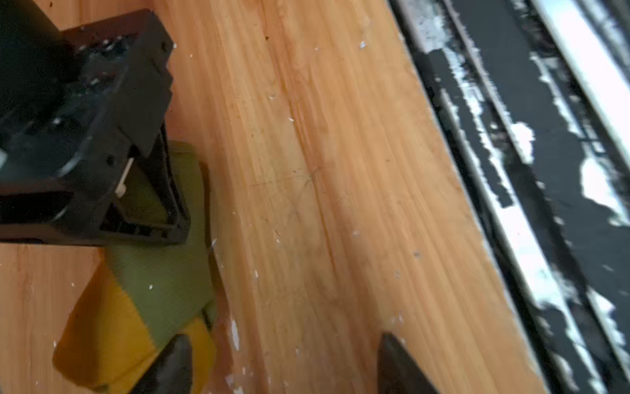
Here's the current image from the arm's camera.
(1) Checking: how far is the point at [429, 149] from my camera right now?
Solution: 16.0 cm.
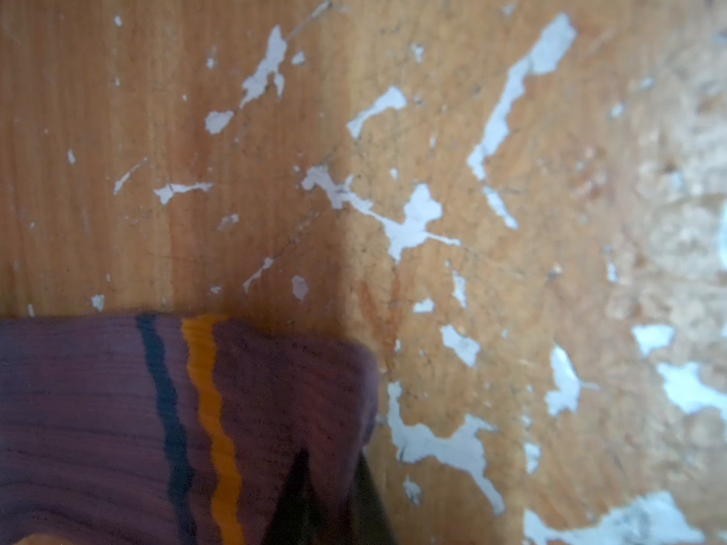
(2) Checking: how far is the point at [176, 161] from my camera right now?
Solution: 10.2 cm.
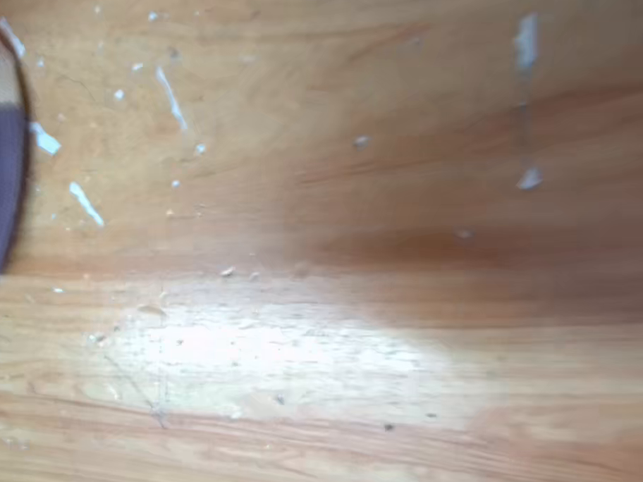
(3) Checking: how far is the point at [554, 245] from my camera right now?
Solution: 14.4 cm.
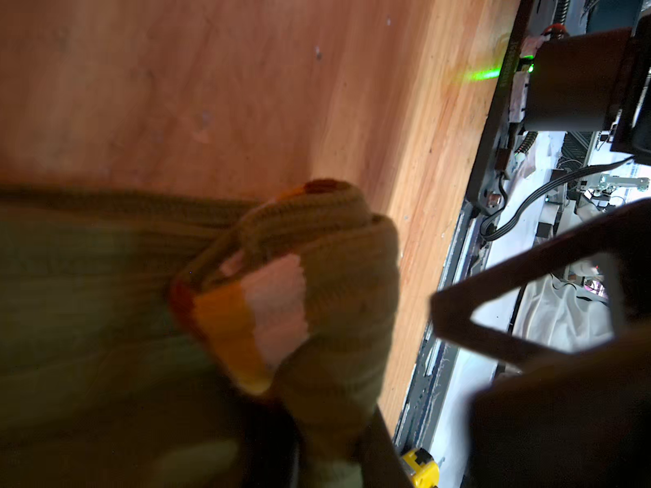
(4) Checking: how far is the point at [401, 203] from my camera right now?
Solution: 13.7 cm.
